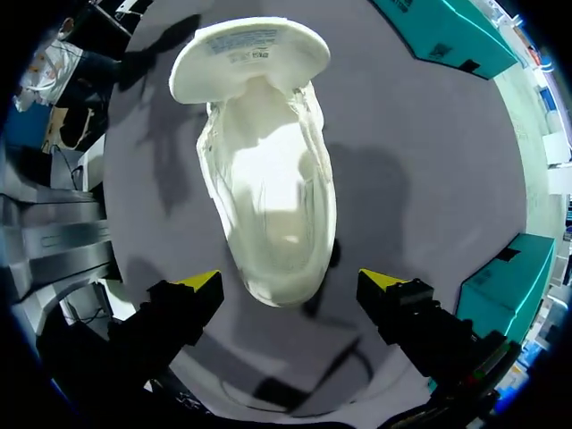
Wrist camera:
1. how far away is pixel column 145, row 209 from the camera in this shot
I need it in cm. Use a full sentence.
Pixel column 145, row 209 lies at roughly 23cm from the camera.
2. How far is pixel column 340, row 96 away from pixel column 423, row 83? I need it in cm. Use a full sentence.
The Euclidean distance from pixel column 340, row 96 to pixel column 423, row 83 measures 16cm.
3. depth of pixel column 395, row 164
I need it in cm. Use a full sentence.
Looking through the camera, pixel column 395, row 164 is about 21cm away.
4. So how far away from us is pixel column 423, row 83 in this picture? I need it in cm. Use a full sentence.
The depth at pixel column 423, row 83 is 20cm.
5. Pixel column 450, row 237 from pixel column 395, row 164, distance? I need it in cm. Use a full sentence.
Pixel column 450, row 237 and pixel column 395, row 164 are 15cm apart.
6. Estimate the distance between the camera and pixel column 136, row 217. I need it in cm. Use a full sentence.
Measured from the camera, pixel column 136, row 217 is 23cm away.
